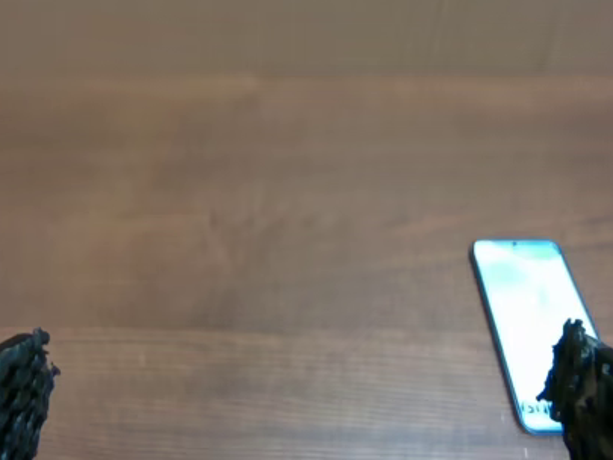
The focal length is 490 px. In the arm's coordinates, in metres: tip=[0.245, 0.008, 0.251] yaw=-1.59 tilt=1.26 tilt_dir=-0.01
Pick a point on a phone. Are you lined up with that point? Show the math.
Phone: pixel (530, 292)
Where the gripper would land if it went straight down: below the picture
Offset right in the picture ~ 0.197 m
Offset up in the picture ~ 0.182 m
Picture right, in the arm's axes = (cos(yaw), sin(yaw)) = (cos(-1.59), sin(-1.59)) = (-0.019, -1.000)
Picture up, in the arm's axes = (-sin(yaw), cos(yaw)) = (1.000, -0.019)
Move = offset right * picture right + offset up * picture up = 0.197 * (-0.019, -1.000) + 0.182 * (1.000, -0.019) = (0.178, -0.200) m
Target = tip + move = (0.245, 0.008) + (0.178, -0.200) = (0.423, -0.192) m
Length of the move = sqrt(0.178**2 + (-0.200)**2) = 0.268 m
Lined up (within 0.02 m)? 0.268 >= 0.02, so no
